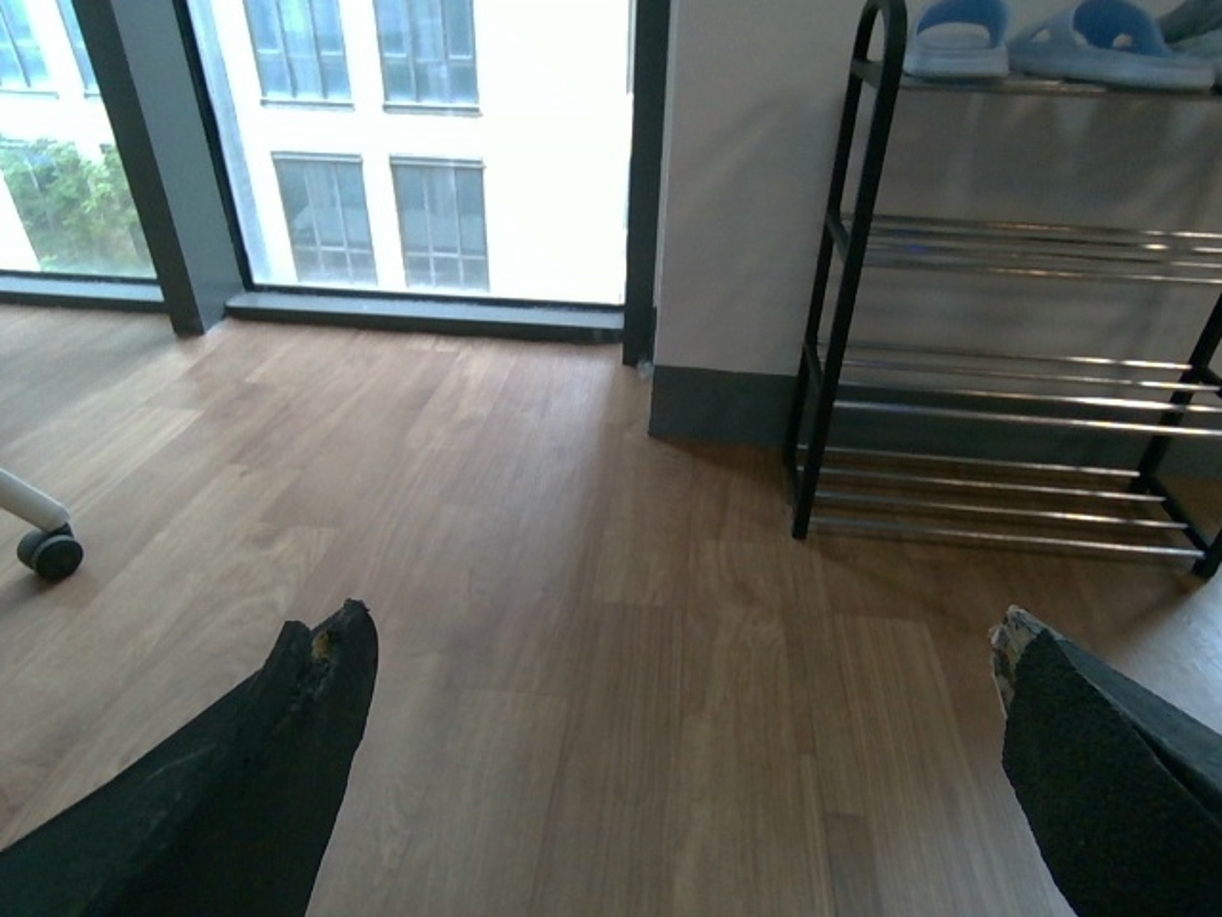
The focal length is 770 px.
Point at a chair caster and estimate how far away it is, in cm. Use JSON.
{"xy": [52, 554], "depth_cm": 84.0}
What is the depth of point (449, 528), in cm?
92.7
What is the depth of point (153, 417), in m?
1.173
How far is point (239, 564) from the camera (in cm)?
87.2
